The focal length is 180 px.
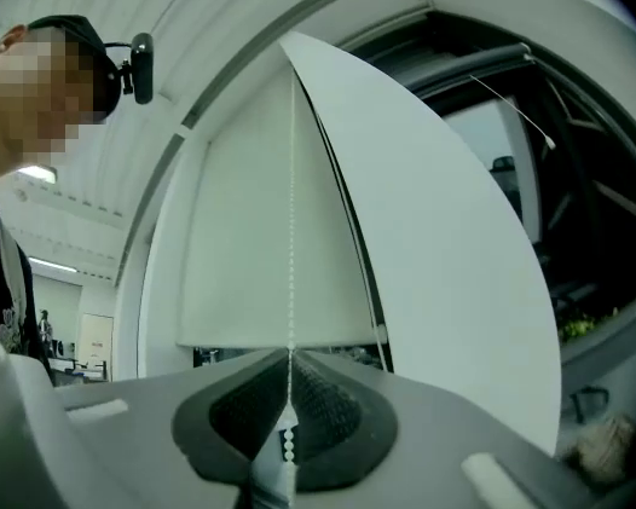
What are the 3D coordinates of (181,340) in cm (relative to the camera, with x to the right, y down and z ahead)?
(-49.5, 31.6, 52.2)

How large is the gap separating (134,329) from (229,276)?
77.17 inches

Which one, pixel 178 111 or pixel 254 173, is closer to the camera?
pixel 254 173

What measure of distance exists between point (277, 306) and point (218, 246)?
0.332m

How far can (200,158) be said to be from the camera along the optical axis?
91.5cm

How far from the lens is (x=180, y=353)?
518mm

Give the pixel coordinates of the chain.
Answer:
[293, 201]

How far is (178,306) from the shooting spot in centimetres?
58.3

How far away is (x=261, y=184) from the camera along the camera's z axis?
50.6 cm

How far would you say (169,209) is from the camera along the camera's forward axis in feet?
2.223

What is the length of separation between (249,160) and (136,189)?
161.1 cm

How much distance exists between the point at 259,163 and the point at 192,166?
64.3 centimetres

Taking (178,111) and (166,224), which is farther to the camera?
(178,111)

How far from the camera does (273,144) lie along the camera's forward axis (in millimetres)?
542

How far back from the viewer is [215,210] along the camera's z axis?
61.8 centimetres

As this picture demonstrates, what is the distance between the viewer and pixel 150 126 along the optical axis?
914 millimetres

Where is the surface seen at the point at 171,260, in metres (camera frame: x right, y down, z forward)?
(-0.605, 0.019, 0.617)

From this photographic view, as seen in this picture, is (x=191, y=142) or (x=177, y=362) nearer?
(x=177, y=362)
